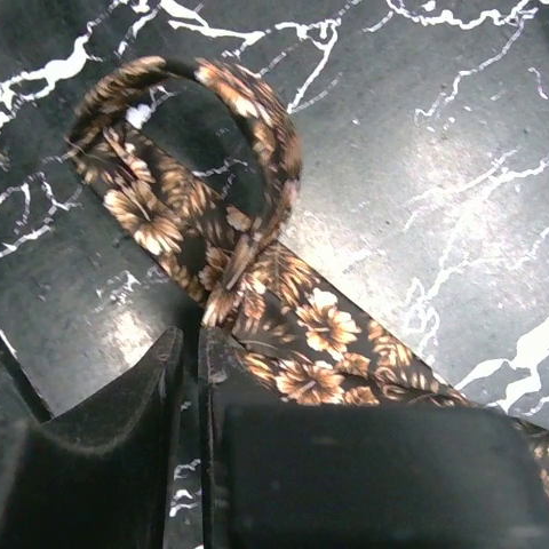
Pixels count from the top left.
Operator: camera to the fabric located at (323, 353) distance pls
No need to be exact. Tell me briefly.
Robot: Roughly 191 mm from the viewpoint.
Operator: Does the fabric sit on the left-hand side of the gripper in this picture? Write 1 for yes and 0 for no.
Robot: 0
